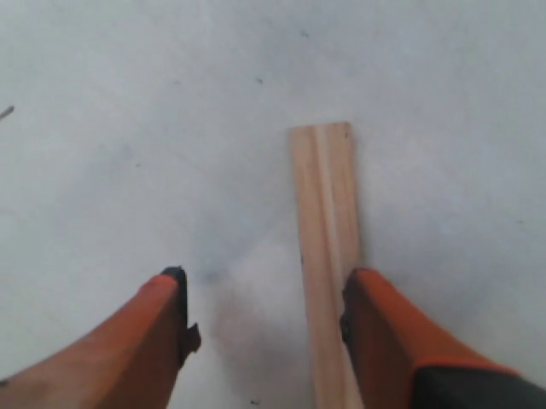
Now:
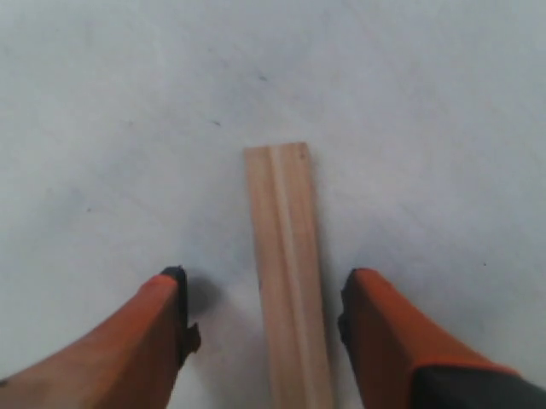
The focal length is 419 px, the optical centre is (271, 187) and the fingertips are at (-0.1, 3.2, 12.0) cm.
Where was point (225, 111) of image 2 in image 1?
[268, 68]
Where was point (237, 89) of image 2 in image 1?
[279, 47]
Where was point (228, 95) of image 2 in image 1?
[270, 53]
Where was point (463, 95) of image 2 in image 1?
[505, 52]
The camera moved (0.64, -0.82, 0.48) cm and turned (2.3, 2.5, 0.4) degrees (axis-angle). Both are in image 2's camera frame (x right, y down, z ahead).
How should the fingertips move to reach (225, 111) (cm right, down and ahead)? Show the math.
Match in image 1: (268, 68)
Lens distortion: small
Without the rotation = (268, 68) rotated by (-2.3, -2.5, -0.4) degrees = (249, 86)
Parallax in y = 86 − 111 = -25 px
Pixels from centre = 86 − 187 = -101 px
Depth = (focal length × move down − pixels from centre × move ahead) / parallax = (419 × (-0.82) − (-101) × 0.48) / (-25) = (-343.58 − (-48.48)) / (-25) = -295.1 / (-25) = 11.8 cm
Right of the camera = (x − centre x) × depth / focal length = (225 − 271) × 11.8 / 419 = -1.3 cm
Down from the camera = (y − centre y) × depth / focal length = (111 − 187) × 11.8 / 419 = -2.1 cm
From the fingertips = (right, down, depth) − fingertips = (-1.3, -2.1, 11.8) − (-0.1, 3.2, 12.0) = (-1.2, -5.3, -0.2) cm
Is that point where the fingertips would close? no
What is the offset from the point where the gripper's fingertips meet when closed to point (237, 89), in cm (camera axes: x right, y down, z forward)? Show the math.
Match in image 1: (279, 47)
Lens distortion: small
Without the rotation = (279, 47) rotated by (-2.3, -2.5, -0.4) degrees = (260, 65)
Parallax in y = 65 − 89 = -24 px
Pixels from centre = 65 − 187 = -122 px
Depth = (focal length × move down − pixels from centre × move ahead) / parallax = (419 × (-0.82) − (-122) × 0.48) / (-24) = (-343.58 − (-58.56)) / (-24) = -285.02 / (-24) = 11.9 cm
Right of the camera = (x − centre x) × depth / focal length = (237 − 271) × 11.9 / 419 = -1.0 cm
Down from the camera = (y − centre y) × depth / focal length = (89 − 187) × 11.9 / 419 = -2.8 cm
From the fingertips = (right, down, depth) − fingertips = (-1.0, -2.8, 11.9) − (-0.1, 3.2, 12.0) = (-0.9, -6.0, -0.1) cm
Is that point where the fingertips would close? no
